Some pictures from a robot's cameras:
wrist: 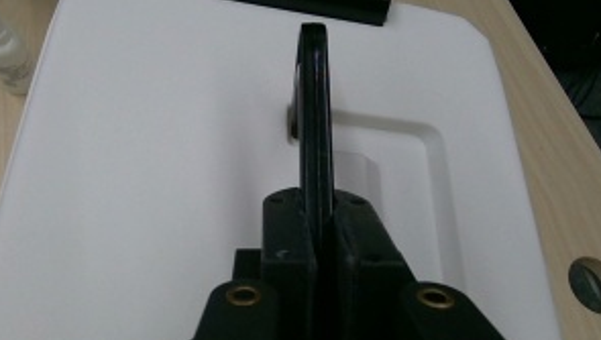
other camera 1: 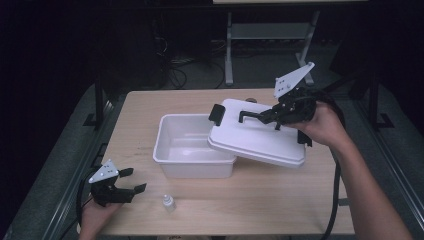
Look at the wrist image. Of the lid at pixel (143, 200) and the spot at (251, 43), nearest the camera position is the lid at pixel (143, 200).
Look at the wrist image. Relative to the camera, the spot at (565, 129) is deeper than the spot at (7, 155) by 12 cm.
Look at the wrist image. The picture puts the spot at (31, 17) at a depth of 40 cm.
